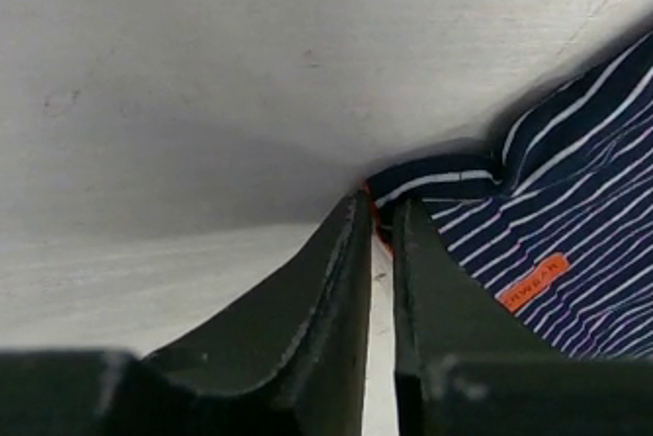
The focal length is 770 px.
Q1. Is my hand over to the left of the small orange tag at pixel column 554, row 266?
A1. yes

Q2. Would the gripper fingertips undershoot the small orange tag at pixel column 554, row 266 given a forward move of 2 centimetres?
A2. no

